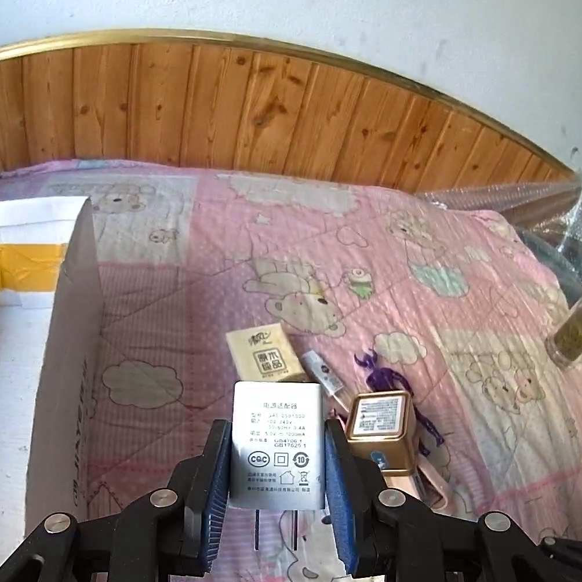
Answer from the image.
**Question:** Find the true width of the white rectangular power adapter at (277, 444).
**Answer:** ~0.03 metres

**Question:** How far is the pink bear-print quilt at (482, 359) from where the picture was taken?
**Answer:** ~0.39 metres

